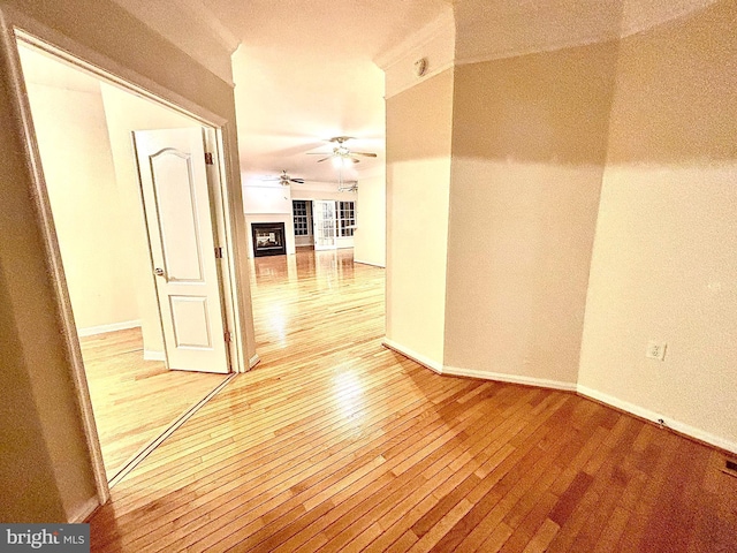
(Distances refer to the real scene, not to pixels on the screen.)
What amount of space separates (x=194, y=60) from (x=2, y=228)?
1.62 meters

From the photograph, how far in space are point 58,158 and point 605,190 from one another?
17.5 feet

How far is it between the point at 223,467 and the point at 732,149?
331 centimetres

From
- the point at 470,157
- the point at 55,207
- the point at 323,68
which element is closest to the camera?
the point at 470,157

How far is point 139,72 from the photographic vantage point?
61.9 inches

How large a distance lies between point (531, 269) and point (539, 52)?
1.50m

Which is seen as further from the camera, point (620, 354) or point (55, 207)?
point (55, 207)

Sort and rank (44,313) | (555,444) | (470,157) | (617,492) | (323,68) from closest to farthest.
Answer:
(44,313)
(617,492)
(555,444)
(470,157)
(323,68)

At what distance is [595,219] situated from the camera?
207 cm

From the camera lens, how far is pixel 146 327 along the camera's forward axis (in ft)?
9.53

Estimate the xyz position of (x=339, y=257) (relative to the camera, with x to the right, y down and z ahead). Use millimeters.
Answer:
(-1004, -649, 9859)

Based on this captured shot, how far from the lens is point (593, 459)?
1661 millimetres

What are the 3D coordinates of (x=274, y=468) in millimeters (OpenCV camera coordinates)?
(-531, 1085, 1632)

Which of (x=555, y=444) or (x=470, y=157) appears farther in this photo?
(x=470, y=157)

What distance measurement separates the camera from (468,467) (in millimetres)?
1623

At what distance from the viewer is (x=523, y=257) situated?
223 cm

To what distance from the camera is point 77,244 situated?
3.46 metres

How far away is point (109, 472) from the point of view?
1.61 metres

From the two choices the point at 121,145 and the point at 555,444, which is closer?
the point at 555,444

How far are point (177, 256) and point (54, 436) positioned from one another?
1560 millimetres

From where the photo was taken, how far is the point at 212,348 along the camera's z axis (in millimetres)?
2609

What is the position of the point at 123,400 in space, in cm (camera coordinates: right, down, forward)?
(-194, 98, 229)

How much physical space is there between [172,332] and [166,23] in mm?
2316
